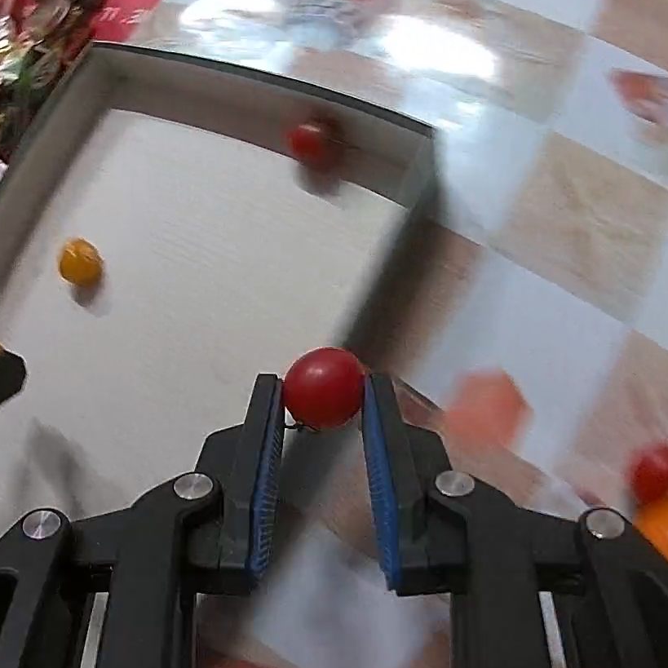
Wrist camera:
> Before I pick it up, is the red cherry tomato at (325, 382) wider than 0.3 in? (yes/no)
yes
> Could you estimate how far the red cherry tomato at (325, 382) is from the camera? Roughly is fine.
~0.12 m
